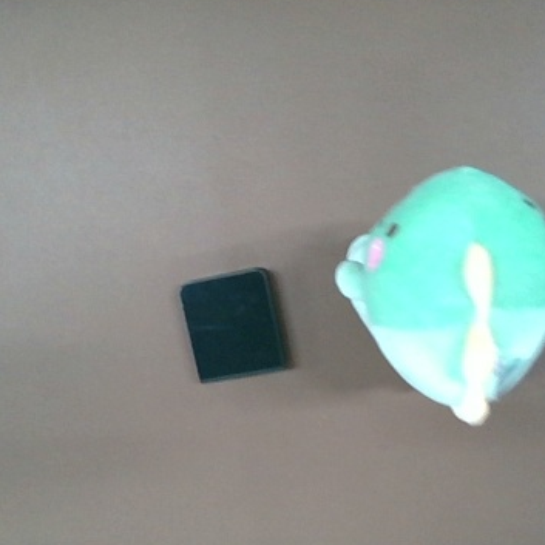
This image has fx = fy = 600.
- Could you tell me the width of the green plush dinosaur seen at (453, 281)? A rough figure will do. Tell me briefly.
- 108 millimetres, roughly.
